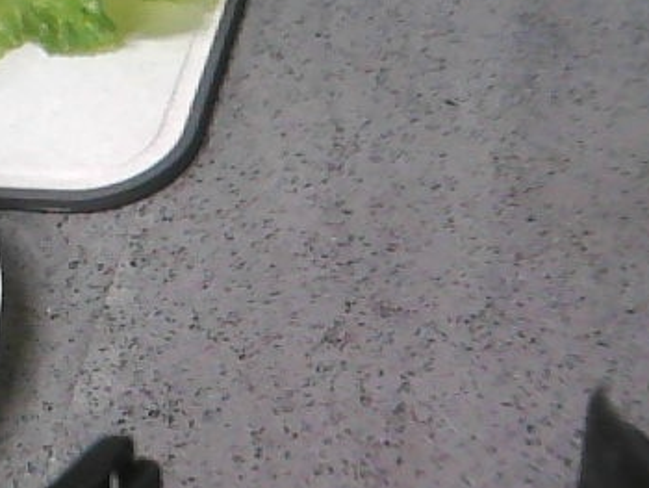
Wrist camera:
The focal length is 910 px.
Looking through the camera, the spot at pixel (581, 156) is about 368 millimeters away.
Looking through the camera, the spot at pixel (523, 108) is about 390 millimeters away.
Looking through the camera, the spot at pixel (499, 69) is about 409 millimeters away.
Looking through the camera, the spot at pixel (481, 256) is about 337 millimeters away.
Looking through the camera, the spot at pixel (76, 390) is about 308 millimeters away.
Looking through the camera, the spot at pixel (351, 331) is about 318 millimeters away.
